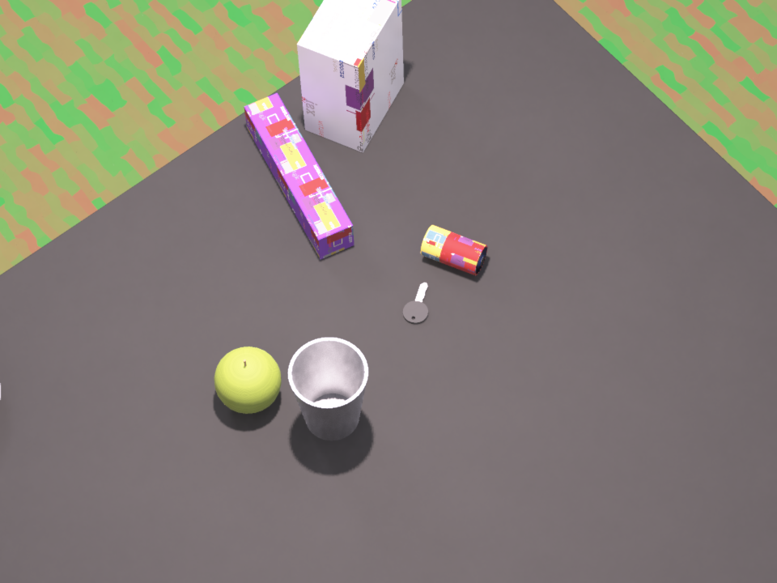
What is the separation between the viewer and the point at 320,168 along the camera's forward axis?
2.426m

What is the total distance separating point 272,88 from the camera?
3.465 m

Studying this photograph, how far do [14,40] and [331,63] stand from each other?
126.9 cm

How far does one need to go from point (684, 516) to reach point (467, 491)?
0.211 m

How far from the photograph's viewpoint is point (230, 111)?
11.308 ft

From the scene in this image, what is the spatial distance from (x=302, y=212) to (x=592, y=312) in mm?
314

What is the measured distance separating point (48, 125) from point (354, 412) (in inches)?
51.74

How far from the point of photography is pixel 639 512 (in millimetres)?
2265

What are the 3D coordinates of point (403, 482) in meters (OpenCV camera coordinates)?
(0.015, 0.187, 2.287)

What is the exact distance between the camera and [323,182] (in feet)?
7.931

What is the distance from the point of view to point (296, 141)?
2.444 metres

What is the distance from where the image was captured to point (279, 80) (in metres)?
3.473

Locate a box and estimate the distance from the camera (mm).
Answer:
(299, 176), 2422 mm

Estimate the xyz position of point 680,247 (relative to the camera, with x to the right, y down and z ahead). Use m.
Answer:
(0.301, -0.045, 2.415)

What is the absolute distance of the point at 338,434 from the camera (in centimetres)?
229.8

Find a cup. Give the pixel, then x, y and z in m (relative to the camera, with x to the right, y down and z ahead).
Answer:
(329, 386), at (-0.058, 0.094, 2.324)

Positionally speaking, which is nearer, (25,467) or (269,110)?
(25,467)

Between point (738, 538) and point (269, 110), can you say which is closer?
point (738, 538)
